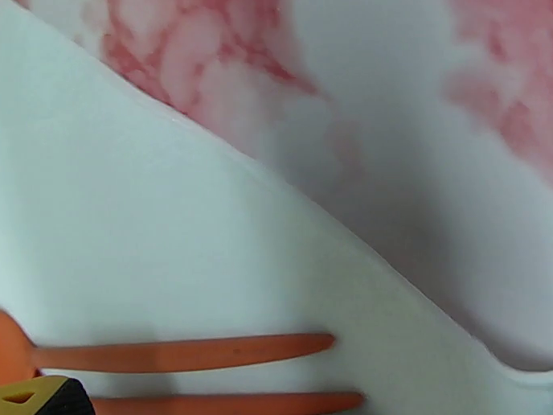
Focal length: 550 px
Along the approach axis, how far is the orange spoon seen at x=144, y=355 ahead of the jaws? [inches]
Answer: ~1.5 in
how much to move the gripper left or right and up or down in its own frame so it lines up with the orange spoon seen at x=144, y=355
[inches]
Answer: 1.7 in to the left, then 1.3 in down
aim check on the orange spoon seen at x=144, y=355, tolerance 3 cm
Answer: no
